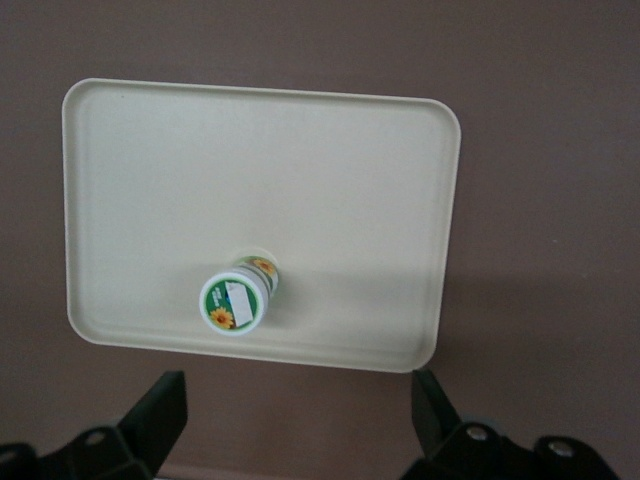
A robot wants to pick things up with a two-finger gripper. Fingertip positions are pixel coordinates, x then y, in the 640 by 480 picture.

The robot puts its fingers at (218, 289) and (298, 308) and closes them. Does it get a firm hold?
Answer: No

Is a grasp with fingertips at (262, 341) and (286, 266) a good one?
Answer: No

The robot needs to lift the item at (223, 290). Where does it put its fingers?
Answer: [[210, 264], [273, 321]]

